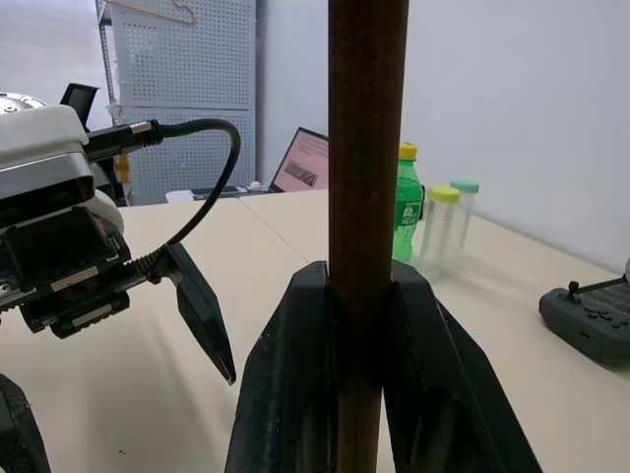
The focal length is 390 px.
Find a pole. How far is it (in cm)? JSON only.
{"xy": [366, 29], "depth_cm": 6.0}
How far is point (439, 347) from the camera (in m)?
0.06
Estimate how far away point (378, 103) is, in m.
0.06
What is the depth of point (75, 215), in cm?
16.8
